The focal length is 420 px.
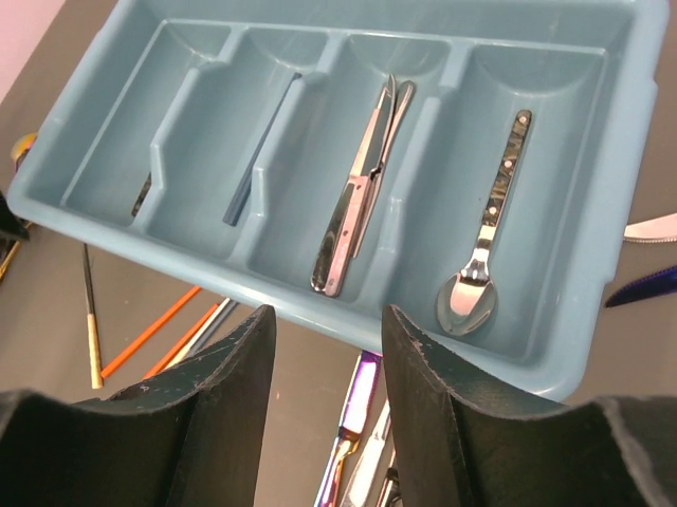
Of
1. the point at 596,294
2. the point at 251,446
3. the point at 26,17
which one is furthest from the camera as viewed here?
the point at 26,17

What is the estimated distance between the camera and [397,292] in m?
0.316

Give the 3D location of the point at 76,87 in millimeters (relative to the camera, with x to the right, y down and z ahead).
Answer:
(-275, -179, 431)

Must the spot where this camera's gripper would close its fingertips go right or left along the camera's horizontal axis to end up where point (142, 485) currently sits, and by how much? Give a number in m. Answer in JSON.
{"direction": "left", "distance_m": 0.022}

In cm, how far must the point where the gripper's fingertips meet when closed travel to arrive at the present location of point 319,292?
21.7

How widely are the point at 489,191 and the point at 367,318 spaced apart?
17.2cm

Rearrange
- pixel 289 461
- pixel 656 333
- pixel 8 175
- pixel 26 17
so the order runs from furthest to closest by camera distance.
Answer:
1. pixel 26 17
2. pixel 8 175
3. pixel 289 461
4. pixel 656 333

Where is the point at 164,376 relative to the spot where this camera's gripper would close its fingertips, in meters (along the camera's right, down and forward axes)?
(-0.032, 0.004, -0.065)

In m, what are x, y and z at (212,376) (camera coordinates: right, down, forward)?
(-0.025, 0.024, 0.083)

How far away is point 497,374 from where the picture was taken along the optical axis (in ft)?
0.756

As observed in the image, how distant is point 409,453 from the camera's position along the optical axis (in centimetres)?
9.5

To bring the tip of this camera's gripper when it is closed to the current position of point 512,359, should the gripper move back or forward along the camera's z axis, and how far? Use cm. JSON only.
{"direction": "forward", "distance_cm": 9.7}

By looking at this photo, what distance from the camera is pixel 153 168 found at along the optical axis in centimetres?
39.8

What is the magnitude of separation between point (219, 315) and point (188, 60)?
1.054 feet

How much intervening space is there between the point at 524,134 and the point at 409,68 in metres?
0.130

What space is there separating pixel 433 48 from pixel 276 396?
342 millimetres

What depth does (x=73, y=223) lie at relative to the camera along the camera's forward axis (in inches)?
14.28

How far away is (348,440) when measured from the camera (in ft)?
1.072

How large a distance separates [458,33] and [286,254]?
0.244m

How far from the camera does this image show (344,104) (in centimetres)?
40.5

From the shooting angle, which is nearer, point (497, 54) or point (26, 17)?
point (497, 54)

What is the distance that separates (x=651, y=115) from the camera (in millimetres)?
255

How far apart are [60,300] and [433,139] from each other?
17.19 inches

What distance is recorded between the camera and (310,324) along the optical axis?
0.897ft

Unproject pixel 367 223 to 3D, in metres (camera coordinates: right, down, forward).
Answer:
(0.026, -0.030, 0.375)

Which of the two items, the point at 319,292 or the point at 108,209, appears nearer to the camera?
the point at 319,292

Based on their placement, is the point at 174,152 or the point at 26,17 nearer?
the point at 174,152
